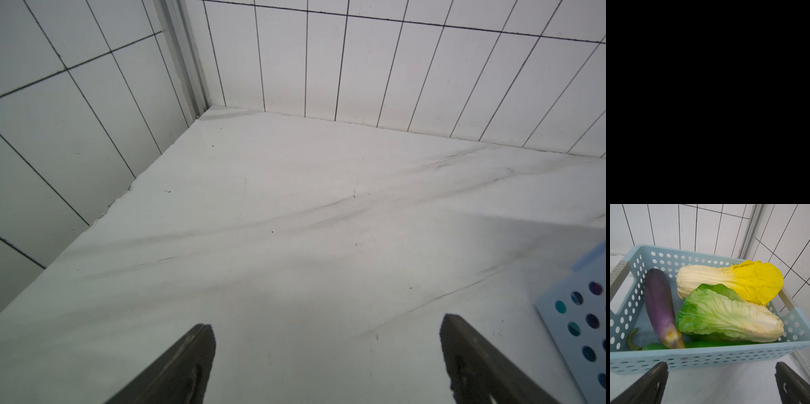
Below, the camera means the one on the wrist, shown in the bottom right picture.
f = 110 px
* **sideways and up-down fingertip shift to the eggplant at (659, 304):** 9.8 cm to the left / 0.9 cm up.
